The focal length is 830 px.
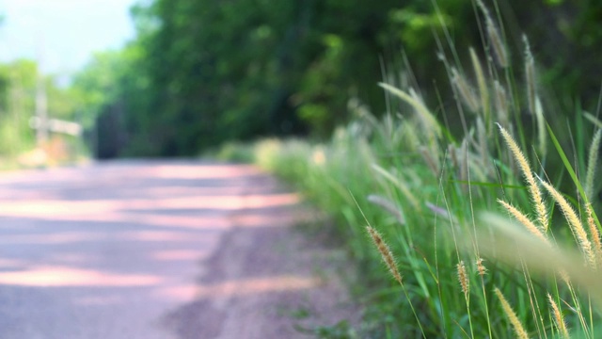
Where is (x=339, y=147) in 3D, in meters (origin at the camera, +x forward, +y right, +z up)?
(8.29, 0.38, 0.22)

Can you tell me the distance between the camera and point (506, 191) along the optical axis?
2840 mm

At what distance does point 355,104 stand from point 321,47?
13.8 m

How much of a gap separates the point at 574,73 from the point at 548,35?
2.61 meters

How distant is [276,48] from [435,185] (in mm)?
20747

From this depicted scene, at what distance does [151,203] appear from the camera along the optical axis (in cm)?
1148

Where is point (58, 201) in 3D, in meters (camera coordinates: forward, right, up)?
(11.37, -3.32, -0.44)

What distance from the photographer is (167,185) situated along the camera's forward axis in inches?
633

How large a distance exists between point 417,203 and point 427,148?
266 mm

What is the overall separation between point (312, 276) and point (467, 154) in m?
3.43

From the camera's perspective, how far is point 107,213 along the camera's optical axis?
9789 millimetres

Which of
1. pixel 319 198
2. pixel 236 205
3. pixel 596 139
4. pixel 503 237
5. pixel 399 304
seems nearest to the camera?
pixel 596 139

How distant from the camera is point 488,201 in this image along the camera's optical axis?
9.82ft

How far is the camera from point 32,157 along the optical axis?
130 ft

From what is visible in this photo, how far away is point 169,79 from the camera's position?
3691 cm

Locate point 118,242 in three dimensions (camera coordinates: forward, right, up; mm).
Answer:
(7258, -1599, -637)

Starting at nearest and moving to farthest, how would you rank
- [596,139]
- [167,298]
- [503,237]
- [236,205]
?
[596,139]
[503,237]
[167,298]
[236,205]

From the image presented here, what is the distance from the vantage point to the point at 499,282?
2973 millimetres

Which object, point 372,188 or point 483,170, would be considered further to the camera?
point 372,188

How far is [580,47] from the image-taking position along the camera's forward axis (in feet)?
24.1

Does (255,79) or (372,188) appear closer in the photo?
(372,188)

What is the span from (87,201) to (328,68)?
799 cm

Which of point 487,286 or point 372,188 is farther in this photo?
point 372,188
